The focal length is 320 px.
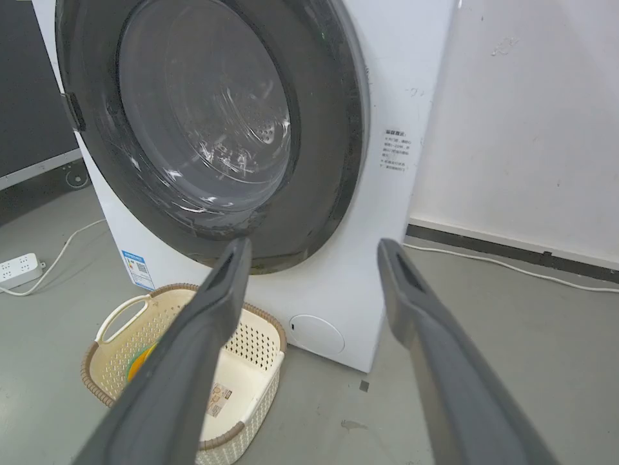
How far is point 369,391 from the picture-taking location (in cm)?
62.3

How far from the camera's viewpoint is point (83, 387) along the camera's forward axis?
60.6 centimetres

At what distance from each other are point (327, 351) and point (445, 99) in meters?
0.671

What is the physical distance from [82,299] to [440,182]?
1.016 meters

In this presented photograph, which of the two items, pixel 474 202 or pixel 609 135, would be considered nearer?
pixel 609 135

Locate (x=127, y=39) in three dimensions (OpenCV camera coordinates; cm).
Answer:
(-26.5, -28.1, 44.5)

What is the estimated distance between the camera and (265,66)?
403 millimetres

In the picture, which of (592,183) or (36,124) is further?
(36,124)

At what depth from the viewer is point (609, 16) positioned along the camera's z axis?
59.8 centimetres

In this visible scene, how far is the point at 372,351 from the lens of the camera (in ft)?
1.889

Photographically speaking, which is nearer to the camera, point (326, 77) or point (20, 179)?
point (326, 77)

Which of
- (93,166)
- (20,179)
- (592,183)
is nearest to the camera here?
(93,166)

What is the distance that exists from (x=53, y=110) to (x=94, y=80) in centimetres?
86.4

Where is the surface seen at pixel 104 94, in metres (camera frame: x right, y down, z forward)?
(-0.326, -0.219, 0.487)

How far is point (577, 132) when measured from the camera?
725 mm

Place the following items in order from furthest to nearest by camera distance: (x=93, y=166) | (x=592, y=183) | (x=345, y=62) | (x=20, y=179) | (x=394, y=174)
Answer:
(x=20, y=179), (x=592, y=183), (x=93, y=166), (x=394, y=174), (x=345, y=62)

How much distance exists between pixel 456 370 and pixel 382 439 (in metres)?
0.593

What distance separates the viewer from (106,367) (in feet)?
1.706

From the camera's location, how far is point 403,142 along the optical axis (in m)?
0.357

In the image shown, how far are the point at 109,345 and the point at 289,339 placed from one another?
0.325 meters

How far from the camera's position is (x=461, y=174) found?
0.881 meters

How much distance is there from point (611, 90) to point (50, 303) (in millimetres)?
1411

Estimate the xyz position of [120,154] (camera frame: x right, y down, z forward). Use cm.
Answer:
(-31.8, -13.1, 52.0)
